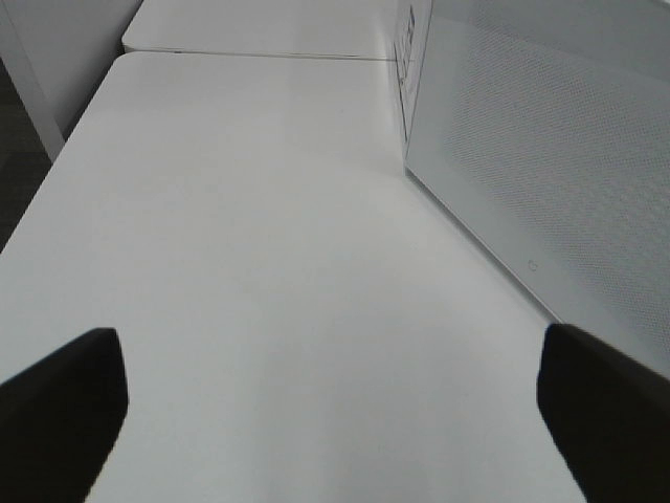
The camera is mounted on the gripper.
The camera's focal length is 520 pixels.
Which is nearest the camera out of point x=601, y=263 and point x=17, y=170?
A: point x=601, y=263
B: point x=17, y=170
A
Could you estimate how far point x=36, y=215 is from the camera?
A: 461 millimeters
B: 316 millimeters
A
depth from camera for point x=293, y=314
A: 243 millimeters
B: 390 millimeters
B
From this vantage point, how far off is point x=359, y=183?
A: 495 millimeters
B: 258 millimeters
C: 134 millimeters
A
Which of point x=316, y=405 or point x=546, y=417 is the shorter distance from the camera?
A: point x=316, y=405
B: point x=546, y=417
B
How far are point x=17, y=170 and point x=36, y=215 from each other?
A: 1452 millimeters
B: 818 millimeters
A
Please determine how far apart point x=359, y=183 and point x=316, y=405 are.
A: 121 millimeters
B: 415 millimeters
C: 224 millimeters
C
